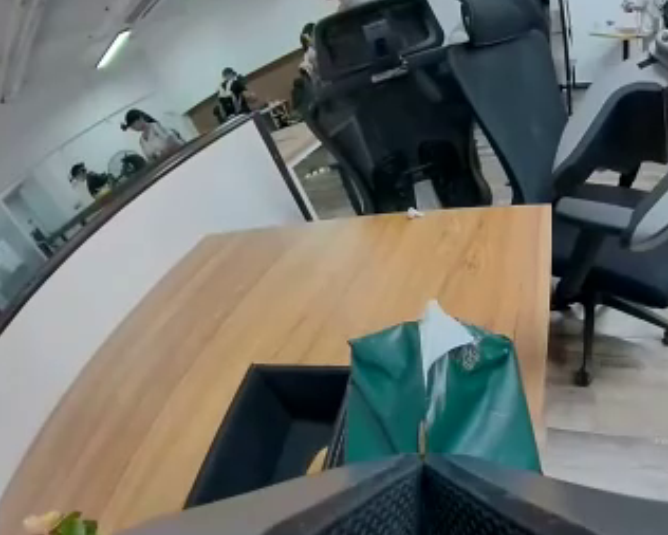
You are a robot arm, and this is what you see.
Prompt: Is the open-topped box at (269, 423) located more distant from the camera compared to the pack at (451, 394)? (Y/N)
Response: Y

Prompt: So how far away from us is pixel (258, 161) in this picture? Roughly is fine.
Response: 126 centimetres

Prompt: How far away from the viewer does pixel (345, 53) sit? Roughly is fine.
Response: 77 centimetres

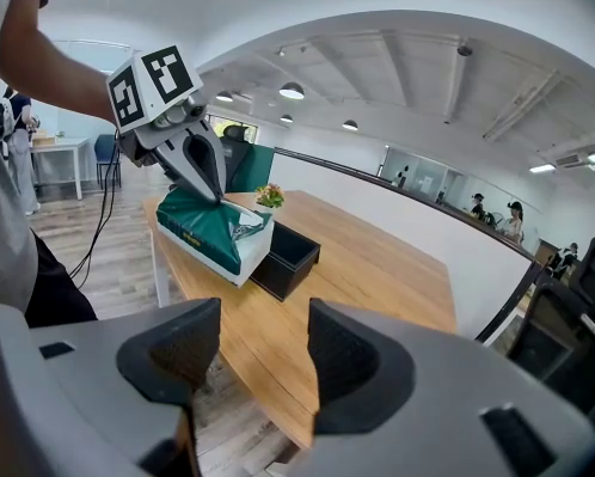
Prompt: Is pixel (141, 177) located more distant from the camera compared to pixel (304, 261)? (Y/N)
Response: Y

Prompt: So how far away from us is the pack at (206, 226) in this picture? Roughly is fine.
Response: 19 centimetres

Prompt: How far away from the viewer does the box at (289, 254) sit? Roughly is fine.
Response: 46 centimetres

